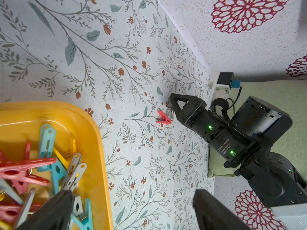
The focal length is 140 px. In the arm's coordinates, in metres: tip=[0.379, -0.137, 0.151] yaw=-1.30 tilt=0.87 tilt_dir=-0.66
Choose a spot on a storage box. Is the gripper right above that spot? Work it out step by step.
Storage box: at (14, 125)
Where the gripper would land: (72, 159)
Offset right in the image ≈ -0.060 m
Offset up in the image ≈ 0.047 m
Image right, in the arm's axes = (cos(yaw), sin(yaw)) = (cos(-1.30), sin(-1.30)) = (0.267, -0.964)
Image up, in the arm's axes = (-sin(yaw), cos(yaw)) = (0.964, 0.267)
Move = offset right × image right + offset up × image up = -0.060 × (0.267, -0.964) + 0.047 × (0.964, 0.267) = (0.029, 0.070) m
Goal = tip + move = (0.379, -0.137) + (0.029, 0.070) = (0.408, -0.067) m
Distance to move = √(0.029² + 0.070²) = 0.076 m
Lined up (within 0.02 m)? 0.076 ≥ 0.02, so no
